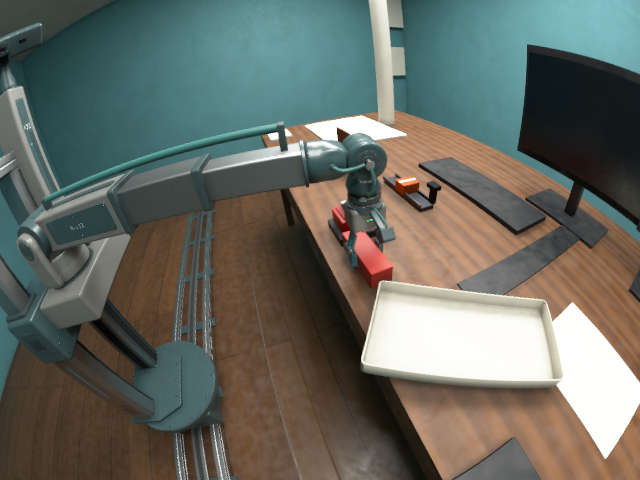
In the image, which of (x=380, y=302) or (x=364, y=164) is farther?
(x=380, y=302)

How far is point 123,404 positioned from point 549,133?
170.2 cm

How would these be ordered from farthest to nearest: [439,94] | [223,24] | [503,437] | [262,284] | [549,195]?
[439,94], [223,24], [262,284], [549,195], [503,437]

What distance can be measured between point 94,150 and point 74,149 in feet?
1.118

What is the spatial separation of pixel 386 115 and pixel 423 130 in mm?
246

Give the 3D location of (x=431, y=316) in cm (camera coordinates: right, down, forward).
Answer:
(20.7, 14.2, 45.4)

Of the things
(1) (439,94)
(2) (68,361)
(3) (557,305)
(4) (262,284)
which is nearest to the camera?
(3) (557,305)

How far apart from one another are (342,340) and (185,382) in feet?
2.487

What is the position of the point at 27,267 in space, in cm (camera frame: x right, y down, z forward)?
(-318.0, 29.9, 163.3)

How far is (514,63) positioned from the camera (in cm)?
159.3

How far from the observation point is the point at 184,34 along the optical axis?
2154mm

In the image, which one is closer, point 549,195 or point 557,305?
point 557,305

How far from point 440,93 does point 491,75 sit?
2.869ft

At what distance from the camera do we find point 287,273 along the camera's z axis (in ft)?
5.498

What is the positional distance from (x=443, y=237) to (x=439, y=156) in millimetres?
592

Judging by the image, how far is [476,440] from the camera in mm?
272

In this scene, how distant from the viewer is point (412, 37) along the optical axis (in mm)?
2710

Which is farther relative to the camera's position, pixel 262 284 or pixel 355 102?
pixel 355 102

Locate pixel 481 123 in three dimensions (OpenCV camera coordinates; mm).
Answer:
(1738, -1254, 2327)

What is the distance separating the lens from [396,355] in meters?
0.402

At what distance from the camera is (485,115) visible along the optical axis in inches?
87.66

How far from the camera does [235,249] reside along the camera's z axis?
1.939 meters

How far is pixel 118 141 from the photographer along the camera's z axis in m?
2.563
